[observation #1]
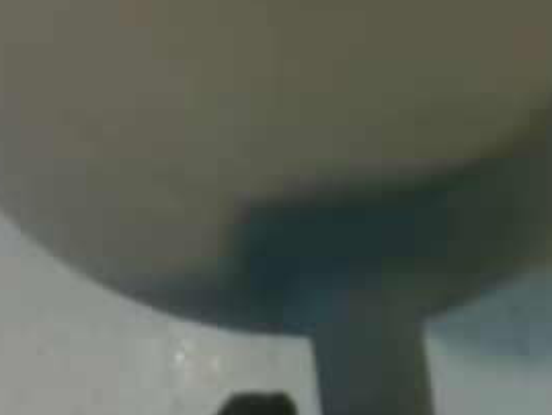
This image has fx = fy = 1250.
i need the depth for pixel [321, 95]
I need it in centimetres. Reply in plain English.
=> The range from the camera to pixel [321, 95] is 11.5 centimeters.
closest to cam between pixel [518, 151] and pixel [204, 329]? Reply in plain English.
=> Between pixel [518, 151] and pixel [204, 329], the one closer to the camera is pixel [518, 151].
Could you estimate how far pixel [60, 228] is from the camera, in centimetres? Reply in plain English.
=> In camera coordinates, pixel [60, 228] has a depth of 12.5 centimeters.
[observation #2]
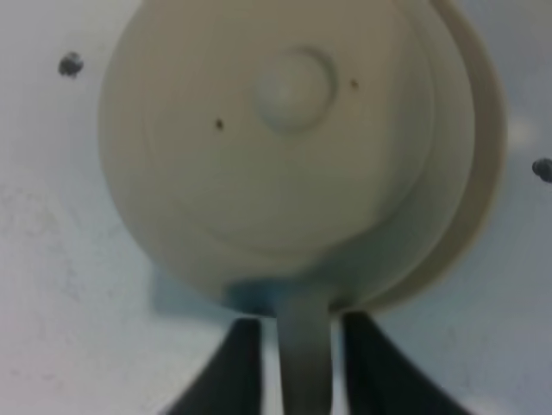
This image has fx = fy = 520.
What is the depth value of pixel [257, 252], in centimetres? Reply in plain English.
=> In camera coordinates, pixel [257, 252] has a depth of 12.2 centimeters.
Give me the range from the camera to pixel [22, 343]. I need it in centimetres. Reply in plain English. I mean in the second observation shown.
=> From the lens, pixel [22, 343] is about 17.3 centimeters away.
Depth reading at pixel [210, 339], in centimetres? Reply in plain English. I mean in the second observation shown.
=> The z-distance from the camera to pixel [210, 339] is 10.4 centimeters.
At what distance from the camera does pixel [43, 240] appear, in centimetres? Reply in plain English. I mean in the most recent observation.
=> Measured from the camera, pixel [43, 240] is 17.3 centimeters away.
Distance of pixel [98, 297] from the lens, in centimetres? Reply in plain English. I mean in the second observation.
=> The distance from the camera to pixel [98, 297] is 17.2 centimeters.
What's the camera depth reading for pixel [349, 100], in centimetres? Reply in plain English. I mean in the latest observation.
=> Looking through the camera, pixel [349, 100] is about 12.3 centimeters away.
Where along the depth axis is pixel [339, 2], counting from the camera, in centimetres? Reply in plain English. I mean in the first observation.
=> Pixel [339, 2] has a depth from the camera of 11.3 centimeters.
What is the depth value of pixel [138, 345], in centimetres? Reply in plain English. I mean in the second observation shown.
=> The estimated depth of pixel [138, 345] from the camera is 17.1 centimeters.
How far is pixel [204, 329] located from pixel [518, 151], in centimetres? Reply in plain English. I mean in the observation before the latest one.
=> A straight line from pixel [204, 329] to pixel [518, 151] would be 8.3 centimeters long.
